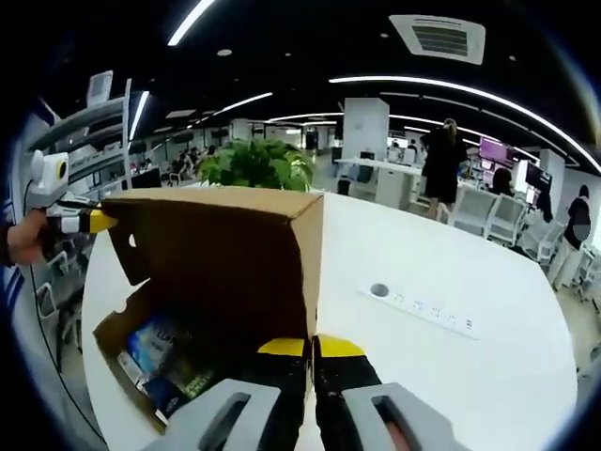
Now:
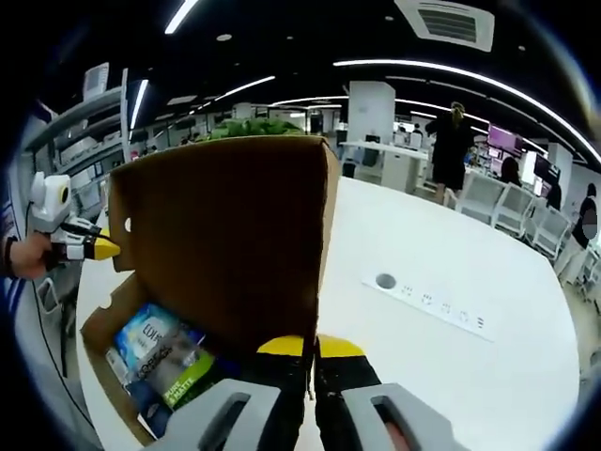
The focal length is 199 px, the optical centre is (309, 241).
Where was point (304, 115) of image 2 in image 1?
[300, 131]
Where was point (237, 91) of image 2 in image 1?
[234, 107]
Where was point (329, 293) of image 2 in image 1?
[328, 301]
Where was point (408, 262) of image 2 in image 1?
[400, 273]
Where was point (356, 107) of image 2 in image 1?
[351, 124]
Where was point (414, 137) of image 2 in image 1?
[408, 153]
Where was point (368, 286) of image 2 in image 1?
[363, 294]
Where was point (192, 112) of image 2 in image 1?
[189, 126]
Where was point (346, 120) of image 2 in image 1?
[341, 137]
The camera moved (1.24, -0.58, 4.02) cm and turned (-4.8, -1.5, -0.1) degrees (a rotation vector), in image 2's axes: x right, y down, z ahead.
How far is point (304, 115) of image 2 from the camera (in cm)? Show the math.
Same point in image 1: (300, 131)
Lens distortion: too large to triangulate
Depth by eye ~ 507.3 cm
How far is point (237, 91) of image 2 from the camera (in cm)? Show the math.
Same point in image 1: (234, 107)
Lens distortion: too large to triangulate
Depth by eye ~ 429.8 cm
